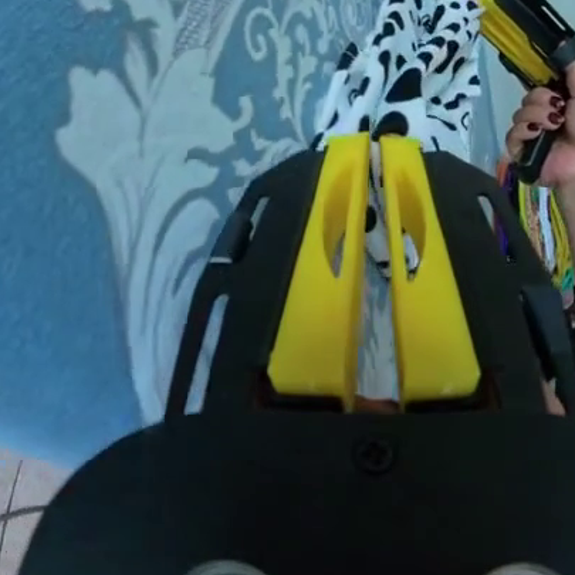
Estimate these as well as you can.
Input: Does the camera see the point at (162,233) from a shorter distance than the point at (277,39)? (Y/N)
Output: Y
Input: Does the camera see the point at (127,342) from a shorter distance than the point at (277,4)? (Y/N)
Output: Y
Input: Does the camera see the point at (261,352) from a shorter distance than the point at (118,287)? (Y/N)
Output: Y
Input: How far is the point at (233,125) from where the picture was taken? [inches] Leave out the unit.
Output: 6.3
